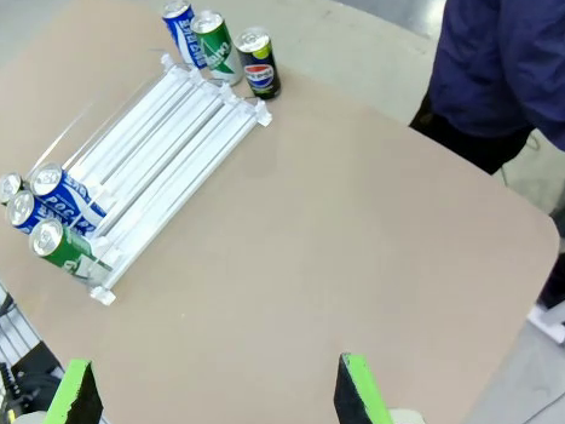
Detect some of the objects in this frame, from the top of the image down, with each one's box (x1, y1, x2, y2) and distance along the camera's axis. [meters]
- green soda can: [191, 10, 243, 85], 0.658 m
- black pepsi can: [235, 27, 281, 99], 0.588 m
- white can rack: [63, 55, 271, 305], 0.695 m
- blue soda can: [29, 162, 106, 235], 0.590 m
- blue soda can: [6, 190, 58, 234], 0.552 m
- green soda can: [29, 219, 97, 279], 0.525 m

